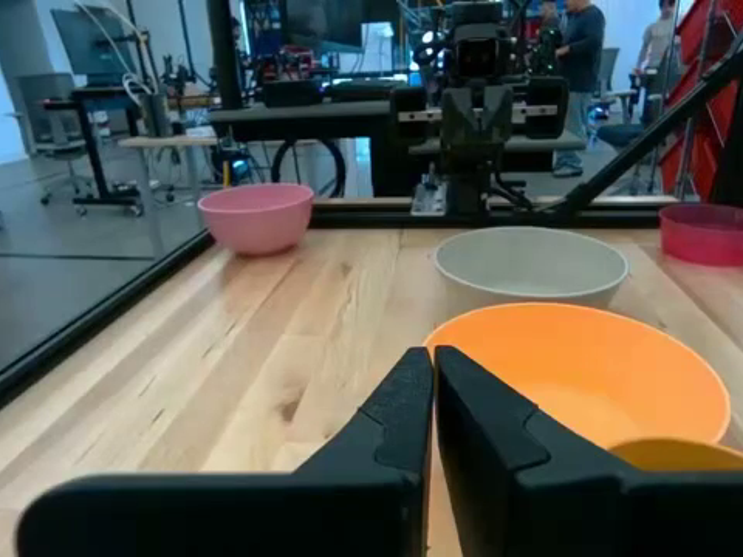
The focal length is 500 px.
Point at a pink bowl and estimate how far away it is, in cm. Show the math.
Pixel: (257, 215)
Endpoints: (205, 219), (308, 219)
Size in the image = 308 - 205 = 103 px
True size: about 13.1 cm
Depth = focal length * true size / size in the image = 500 * 13.1 / 103 = 63.6 cm
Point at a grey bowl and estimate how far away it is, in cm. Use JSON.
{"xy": [505, 265], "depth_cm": 54.6}
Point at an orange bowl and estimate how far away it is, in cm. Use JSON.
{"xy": [606, 372], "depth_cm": 34.7}
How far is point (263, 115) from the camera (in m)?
1.055
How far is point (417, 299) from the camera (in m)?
0.533
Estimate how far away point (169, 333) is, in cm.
48.7
